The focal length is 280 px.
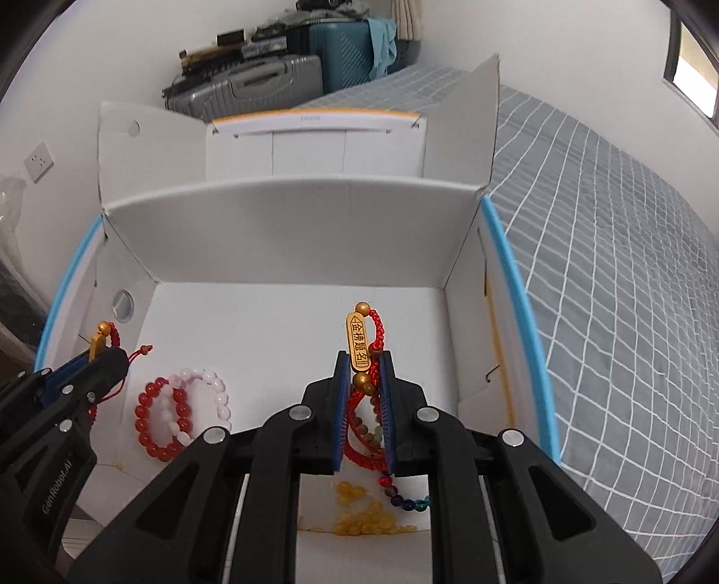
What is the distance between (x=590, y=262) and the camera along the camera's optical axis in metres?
0.323

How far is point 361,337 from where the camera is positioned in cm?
12.8

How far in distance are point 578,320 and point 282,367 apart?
32.8 centimetres

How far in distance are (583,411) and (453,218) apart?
23.4 cm

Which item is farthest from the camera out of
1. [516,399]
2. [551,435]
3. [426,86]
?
[426,86]

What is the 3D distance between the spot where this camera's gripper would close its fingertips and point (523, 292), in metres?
0.090

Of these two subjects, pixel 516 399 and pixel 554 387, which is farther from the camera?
pixel 554 387

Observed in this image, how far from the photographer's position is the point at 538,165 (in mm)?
497

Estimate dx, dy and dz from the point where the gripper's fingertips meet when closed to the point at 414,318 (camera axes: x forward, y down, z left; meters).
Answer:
(0.125, -0.013, -0.043)

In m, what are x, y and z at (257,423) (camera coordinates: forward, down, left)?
(0.196, 0.107, 0.090)

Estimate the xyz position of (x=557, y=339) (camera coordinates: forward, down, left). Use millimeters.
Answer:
(244, 50, -203)

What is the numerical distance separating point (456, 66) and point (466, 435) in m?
1.270

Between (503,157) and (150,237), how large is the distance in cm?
63.3

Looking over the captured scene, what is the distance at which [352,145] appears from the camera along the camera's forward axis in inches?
14.45

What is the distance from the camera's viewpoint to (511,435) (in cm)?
6.5

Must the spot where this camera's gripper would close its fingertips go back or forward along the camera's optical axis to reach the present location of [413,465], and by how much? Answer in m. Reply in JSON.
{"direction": "back", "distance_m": 0.064}

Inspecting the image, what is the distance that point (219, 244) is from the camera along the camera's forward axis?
21.9 centimetres

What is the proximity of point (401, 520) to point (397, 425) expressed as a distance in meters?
0.155

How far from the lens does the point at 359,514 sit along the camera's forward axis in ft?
0.523

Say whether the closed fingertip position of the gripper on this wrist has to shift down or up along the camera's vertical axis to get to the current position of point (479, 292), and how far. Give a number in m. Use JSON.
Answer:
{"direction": "up", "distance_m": 0.037}

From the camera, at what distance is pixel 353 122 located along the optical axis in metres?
0.353

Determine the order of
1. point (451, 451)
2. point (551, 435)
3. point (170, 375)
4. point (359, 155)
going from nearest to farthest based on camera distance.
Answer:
point (451, 451), point (551, 435), point (170, 375), point (359, 155)

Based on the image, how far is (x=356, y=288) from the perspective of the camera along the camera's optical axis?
0.269 metres

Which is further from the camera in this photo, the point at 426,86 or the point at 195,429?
the point at 426,86

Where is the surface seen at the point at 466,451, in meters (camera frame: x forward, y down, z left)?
(0.061, 0.042, -0.026)

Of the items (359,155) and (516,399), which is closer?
(516,399)

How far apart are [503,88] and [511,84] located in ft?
0.224
